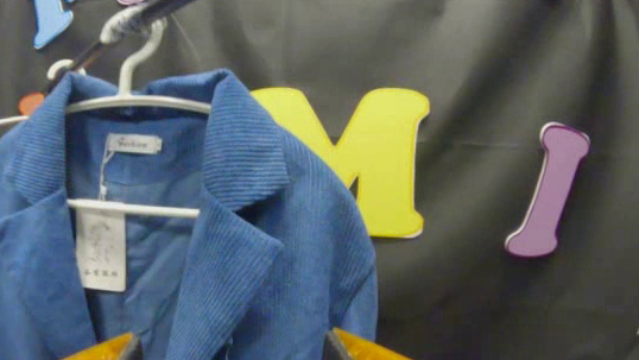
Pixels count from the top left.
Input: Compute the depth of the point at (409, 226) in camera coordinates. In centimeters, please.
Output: about 69.5 centimeters
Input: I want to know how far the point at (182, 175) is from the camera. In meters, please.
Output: about 0.301 meters
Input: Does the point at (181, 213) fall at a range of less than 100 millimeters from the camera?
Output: no
